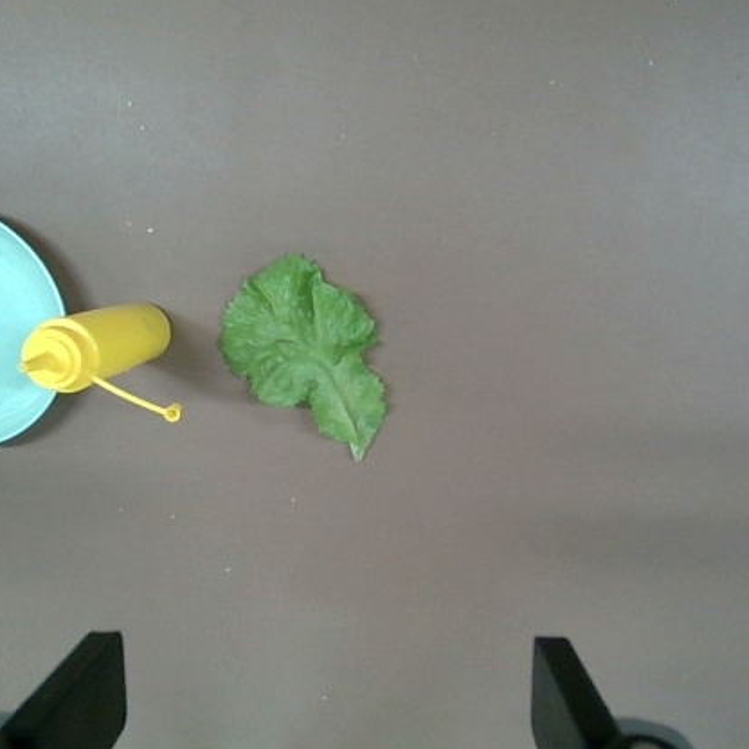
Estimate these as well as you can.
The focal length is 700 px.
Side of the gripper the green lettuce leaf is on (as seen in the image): left
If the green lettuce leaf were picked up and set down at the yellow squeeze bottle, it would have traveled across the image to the left.
